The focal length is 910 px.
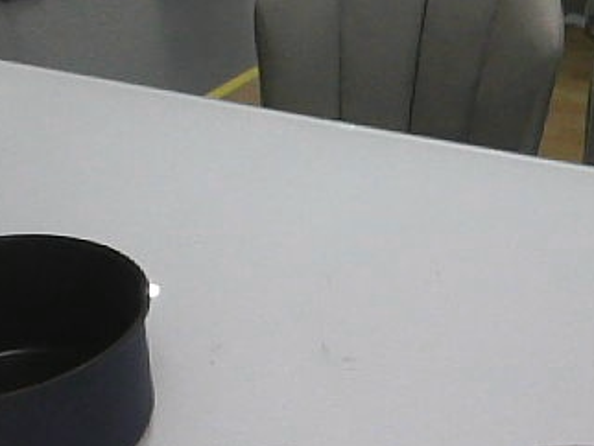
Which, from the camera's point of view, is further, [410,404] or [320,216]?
[320,216]

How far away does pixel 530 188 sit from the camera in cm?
84.4

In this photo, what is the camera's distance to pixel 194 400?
1.876 ft

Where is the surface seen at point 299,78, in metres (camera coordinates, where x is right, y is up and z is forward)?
(0.006, 0.228, 1.458)

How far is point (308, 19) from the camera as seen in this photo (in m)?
1.435

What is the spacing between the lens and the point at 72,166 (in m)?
0.899

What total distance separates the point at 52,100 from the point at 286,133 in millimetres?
278

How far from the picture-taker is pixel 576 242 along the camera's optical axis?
752 mm

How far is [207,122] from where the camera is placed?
99.7 centimetres

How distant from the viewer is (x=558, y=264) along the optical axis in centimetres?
71.8

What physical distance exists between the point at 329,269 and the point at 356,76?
0.814m

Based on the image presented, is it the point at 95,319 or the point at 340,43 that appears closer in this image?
the point at 95,319

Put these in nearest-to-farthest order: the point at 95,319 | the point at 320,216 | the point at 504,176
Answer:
the point at 95,319, the point at 320,216, the point at 504,176

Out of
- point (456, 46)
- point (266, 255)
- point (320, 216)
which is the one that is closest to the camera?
point (266, 255)

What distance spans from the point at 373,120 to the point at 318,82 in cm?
11.1

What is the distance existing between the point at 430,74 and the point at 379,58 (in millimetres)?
88

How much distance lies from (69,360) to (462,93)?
3.070 ft

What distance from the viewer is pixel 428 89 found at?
4.765 ft

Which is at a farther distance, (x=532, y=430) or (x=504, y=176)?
(x=504, y=176)

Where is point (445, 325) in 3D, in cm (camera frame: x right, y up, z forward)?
(10.7, -7.4, 64.4)

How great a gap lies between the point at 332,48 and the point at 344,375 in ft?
3.111

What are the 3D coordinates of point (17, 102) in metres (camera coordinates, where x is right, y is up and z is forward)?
(-0.305, 0.131, 1.055)

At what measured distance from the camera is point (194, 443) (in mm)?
537
